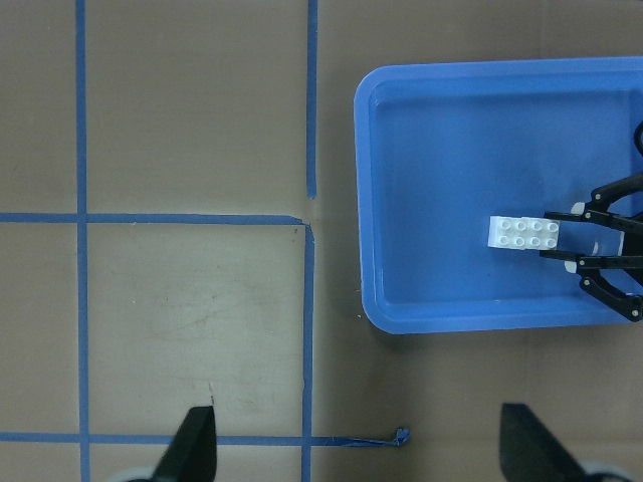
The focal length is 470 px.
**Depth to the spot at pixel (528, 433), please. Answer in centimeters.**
About 12.6 cm

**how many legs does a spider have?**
A spider has eight legs.

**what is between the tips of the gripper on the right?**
a white studded brick

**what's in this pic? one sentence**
A black gripper reaches in from the right over a blue tray, with a white studded toy brick at its fingertips, on a brown surface marked with blue tape.

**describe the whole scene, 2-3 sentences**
A brown surface is marked with a grid of blue tape lines, and a shallow blue tray sits at the upper right. A black two-fingered gripper comes in from the right edge with a white studded brick between its tips. Two blurry dark shapes stick up from the bottom edge, probably the fingers of the gripper carrying the camera.

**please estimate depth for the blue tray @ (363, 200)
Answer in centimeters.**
About 46.3 cm

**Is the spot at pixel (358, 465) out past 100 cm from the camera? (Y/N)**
N

